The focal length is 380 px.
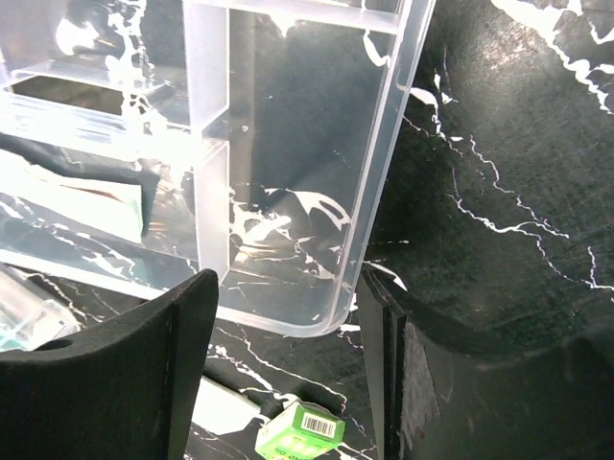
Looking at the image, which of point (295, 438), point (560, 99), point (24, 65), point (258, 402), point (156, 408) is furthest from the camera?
point (258, 402)

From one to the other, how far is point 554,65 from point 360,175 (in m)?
0.07

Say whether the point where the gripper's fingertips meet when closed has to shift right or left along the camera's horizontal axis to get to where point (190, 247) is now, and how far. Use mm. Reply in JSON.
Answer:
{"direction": "left", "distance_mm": 47}

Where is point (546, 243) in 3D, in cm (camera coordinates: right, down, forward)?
(8.8, 0.4, 13.8)

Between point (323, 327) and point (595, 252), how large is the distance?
0.371 feet

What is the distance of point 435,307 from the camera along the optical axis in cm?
16.8

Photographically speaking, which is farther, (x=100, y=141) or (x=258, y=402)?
(x=258, y=402)

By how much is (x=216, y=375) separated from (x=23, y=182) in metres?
0.15

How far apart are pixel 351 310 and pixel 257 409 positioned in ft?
0.39

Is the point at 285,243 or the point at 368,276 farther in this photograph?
the point at 285,243

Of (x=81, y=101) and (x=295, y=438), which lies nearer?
(x=81, y=101)

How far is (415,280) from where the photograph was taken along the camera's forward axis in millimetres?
161

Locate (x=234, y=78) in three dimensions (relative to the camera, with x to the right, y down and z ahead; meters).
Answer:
(-0.025, -0.053, 0.127)

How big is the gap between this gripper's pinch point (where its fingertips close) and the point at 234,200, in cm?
3.8

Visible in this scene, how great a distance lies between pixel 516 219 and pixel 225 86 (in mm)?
113

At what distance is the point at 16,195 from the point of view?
18.0 cm

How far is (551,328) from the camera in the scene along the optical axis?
16.1 centimetres

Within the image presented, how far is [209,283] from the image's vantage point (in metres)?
0.14

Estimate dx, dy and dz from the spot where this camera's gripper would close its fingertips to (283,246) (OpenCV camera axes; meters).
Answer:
(-0.003, -0.011, 0.016)

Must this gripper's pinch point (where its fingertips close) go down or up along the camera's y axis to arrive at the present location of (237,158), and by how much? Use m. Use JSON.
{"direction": "up", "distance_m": 0.046}

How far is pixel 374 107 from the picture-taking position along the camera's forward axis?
0.404 feet

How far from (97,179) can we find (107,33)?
0.210 ft

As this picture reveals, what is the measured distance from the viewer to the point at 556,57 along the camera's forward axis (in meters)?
0.10

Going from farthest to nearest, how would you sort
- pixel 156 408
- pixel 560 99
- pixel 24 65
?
pixel 24 65 → pixel 560 99 → pixel 156 408

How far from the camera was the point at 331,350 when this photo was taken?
0.659 ft

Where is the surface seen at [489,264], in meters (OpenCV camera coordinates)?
(0.072, 0.012, 0.149)

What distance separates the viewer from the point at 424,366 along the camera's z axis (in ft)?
0.24
